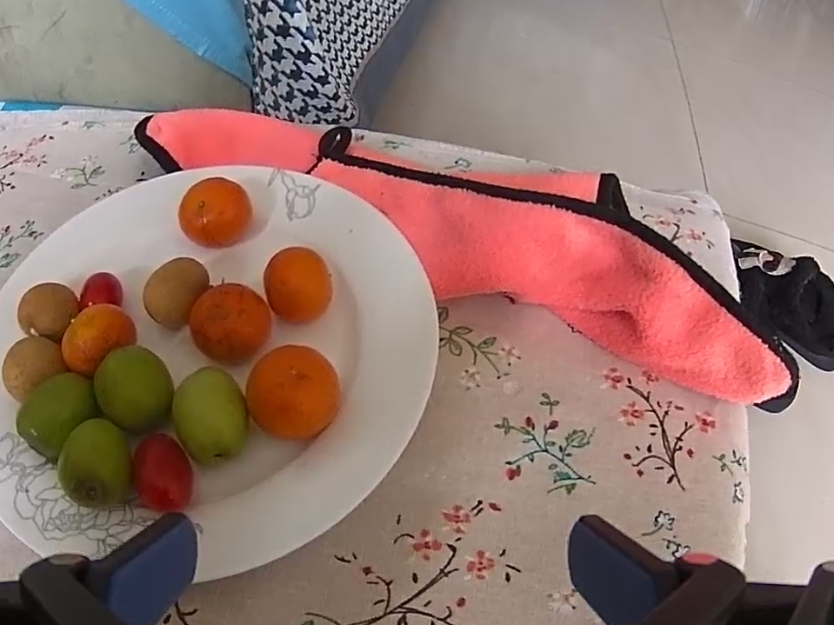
If the red fruit seen at 161,462 were slid to the towel seen at 557,242, which way would it move in the image, down or up?
1) down
2) up
2)

The orange seen at 291,388 is fixed in place; which horizontal direction should the towel seen at 557,242 be shifted to reach it?
1) left
2) right
1)

The orange seen at 291,388 doesn't move. Which way, right or left, does the red fruit seen at 161,462 need to travel in the image to reach it?
1) left
2) right
2)

